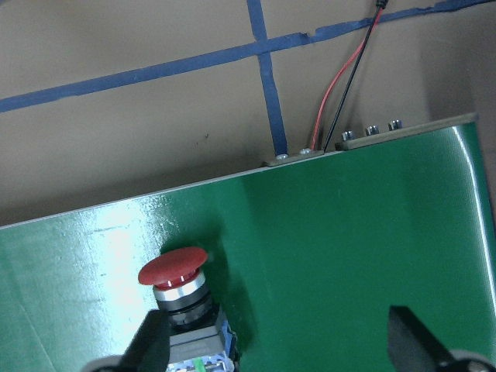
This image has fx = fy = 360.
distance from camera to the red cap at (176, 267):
20.1 centimetres
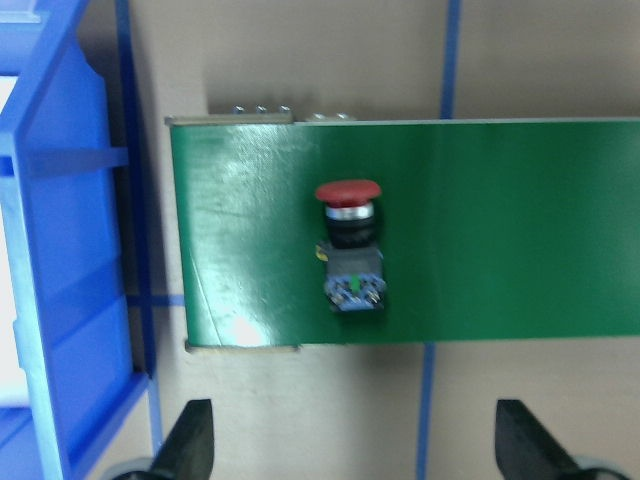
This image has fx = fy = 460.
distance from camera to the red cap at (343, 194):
28.4 centimetres
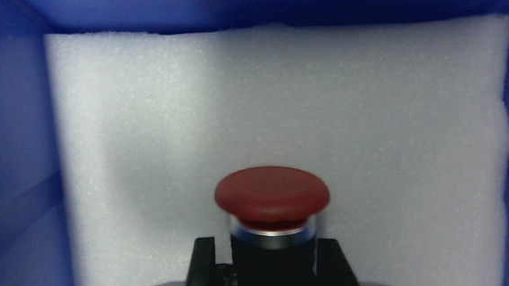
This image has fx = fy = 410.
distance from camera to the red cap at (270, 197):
13.0 centimetres
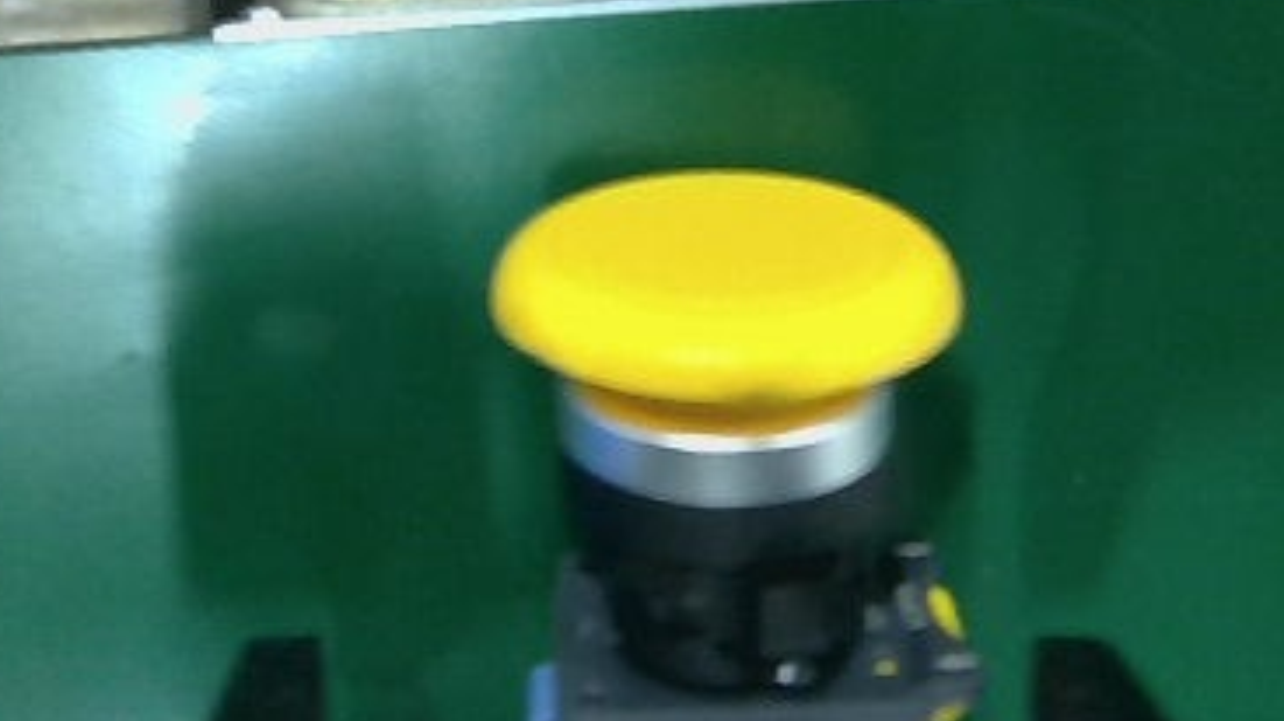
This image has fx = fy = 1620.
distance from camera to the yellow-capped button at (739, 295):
13.9 centimetres
